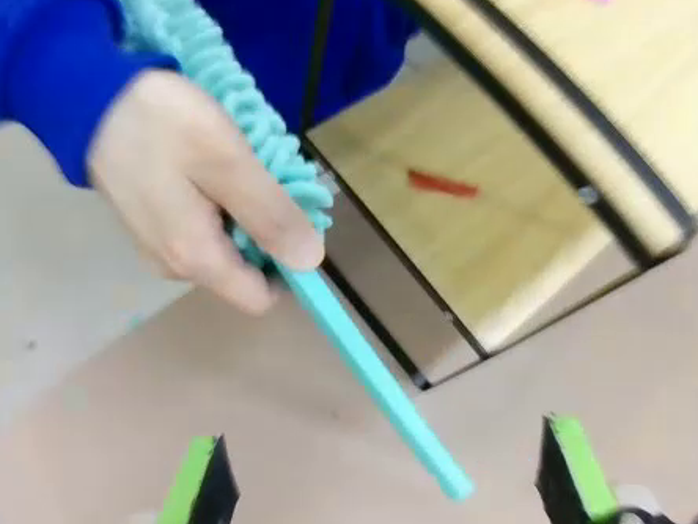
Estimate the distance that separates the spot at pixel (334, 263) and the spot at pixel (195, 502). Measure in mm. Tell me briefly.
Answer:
430 millimetres or so.
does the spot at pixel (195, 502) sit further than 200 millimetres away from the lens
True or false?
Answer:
False.
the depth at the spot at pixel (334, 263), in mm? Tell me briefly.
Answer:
Depth: 543 millimetres.
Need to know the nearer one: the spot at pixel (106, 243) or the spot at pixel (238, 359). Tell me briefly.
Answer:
Closer: the spot at pixel (238, 359)
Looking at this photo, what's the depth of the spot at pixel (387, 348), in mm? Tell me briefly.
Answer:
It's about 520 millimetres away.
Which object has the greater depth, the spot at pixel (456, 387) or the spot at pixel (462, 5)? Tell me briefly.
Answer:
the spot at pixel (456, 387)
